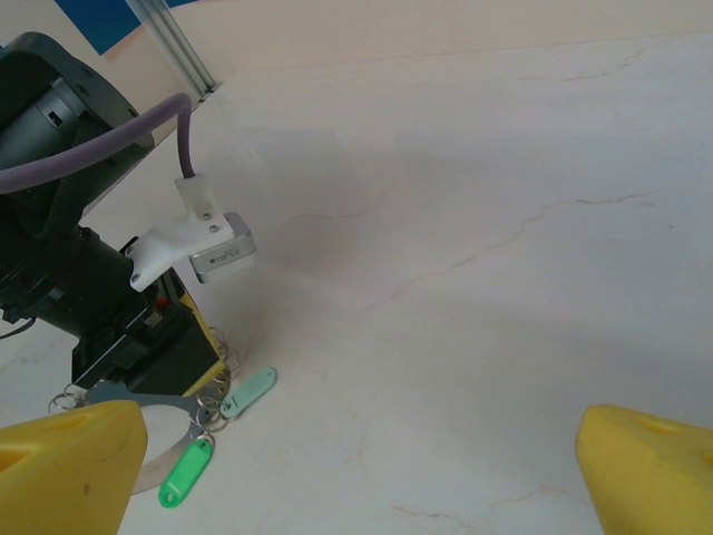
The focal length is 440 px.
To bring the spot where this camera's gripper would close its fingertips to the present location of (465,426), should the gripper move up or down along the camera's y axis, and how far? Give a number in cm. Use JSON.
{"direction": "down", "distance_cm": 6.2}

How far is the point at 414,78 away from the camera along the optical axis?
0.541 metres

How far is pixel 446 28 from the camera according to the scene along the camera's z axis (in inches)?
20.68

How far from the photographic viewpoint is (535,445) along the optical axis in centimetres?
24.1

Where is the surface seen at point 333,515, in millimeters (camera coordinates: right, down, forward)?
(-12, 147, 257)

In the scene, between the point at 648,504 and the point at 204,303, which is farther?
the point at 204,303

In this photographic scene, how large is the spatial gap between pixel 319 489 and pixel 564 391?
0.159 meters

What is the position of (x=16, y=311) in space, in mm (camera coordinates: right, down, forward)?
(-184, 24, 235)

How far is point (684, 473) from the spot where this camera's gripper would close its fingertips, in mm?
56

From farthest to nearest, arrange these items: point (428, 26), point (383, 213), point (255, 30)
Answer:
point (255, 30), point (428, 26), point (383, 213)

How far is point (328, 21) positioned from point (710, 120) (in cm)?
47.3

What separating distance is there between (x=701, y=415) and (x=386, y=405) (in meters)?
0.171

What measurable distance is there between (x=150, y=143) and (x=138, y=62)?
677mm

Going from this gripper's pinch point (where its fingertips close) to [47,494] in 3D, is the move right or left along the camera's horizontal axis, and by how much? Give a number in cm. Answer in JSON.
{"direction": "left", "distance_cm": 4.9}

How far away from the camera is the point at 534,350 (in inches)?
10.83

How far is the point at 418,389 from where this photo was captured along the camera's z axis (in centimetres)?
28.7

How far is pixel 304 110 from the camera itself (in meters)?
0.601

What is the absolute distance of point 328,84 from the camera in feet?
2.054

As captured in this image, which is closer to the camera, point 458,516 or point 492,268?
point 458,516

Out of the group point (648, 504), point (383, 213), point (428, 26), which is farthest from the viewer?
point (428, 26)

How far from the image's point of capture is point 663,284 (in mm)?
270

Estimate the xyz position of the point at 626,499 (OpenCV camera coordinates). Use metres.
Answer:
(0.049, 0.042, 0.079)

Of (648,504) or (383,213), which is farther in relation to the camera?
(383,213)

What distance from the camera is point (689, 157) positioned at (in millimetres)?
321

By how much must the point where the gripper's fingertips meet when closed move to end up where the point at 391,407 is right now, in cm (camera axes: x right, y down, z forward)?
(2.3, 5.8, 19.3)

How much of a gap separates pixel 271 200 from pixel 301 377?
0.235 m
